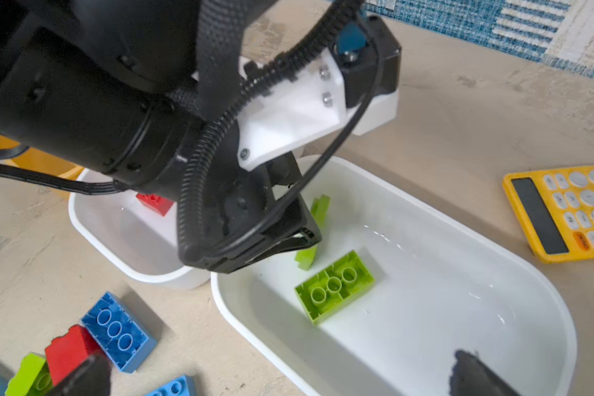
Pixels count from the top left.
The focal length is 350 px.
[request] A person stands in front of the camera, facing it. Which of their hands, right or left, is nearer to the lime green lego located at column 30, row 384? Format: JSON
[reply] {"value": "right"}
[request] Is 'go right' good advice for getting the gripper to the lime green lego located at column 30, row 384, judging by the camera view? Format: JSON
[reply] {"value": "no"}
